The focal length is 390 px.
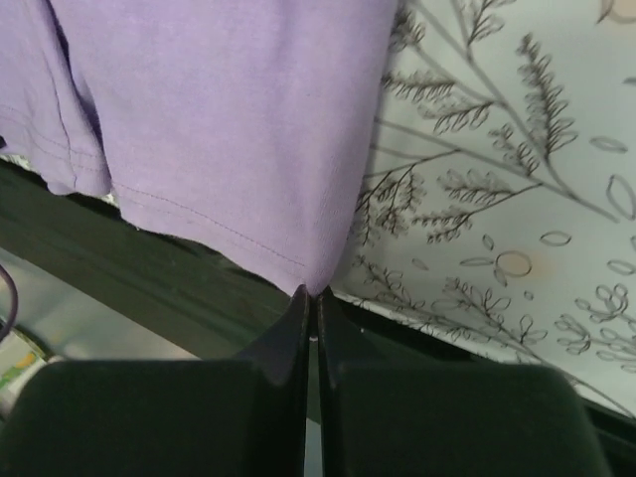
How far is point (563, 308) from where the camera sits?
0.108 m

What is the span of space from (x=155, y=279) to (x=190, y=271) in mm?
46

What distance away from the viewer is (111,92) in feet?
0.454

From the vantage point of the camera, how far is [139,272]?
249 millimetres

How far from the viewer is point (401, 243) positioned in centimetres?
12.4

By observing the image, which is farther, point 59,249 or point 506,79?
point 59,249

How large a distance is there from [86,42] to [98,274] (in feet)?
0.672

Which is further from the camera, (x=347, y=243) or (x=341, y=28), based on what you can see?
(x=347, y=243)

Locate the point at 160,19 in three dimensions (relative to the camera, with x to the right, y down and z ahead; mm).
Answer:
(-45, -64, 111)

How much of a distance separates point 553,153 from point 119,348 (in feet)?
1.436

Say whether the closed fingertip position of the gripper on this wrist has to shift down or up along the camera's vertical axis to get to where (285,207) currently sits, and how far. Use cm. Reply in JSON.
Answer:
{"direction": "up", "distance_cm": 3.1}

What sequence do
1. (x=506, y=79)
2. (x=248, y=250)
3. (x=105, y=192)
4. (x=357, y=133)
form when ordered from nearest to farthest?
(x=506, y=79) < (x=357, y=133) < (x=248, y=250) < (x=105, y=192)

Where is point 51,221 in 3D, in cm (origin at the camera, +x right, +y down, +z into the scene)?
(-19.0, -1.5, 27.4)

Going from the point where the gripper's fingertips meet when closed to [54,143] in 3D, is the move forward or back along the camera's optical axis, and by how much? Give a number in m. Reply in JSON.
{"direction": "forward", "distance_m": 0.030}

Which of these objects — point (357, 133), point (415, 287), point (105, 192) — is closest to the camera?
point (357, 133)

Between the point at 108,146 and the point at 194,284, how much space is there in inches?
3.51

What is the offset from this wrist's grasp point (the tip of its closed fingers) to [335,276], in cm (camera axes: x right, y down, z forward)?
(0.8, -0.6, 0.2)

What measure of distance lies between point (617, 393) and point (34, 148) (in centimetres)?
26.7

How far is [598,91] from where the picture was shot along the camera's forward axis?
74 mm

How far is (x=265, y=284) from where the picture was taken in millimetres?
181

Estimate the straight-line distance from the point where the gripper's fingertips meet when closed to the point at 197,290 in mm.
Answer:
99

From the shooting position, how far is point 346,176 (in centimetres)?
11.0

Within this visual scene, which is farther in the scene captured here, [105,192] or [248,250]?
[105,192]

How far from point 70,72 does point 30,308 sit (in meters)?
0.516

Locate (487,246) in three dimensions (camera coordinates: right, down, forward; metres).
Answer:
(0.047, 0.001, 0.109)

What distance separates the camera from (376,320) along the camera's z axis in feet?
0.517

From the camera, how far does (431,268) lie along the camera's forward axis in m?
0.124
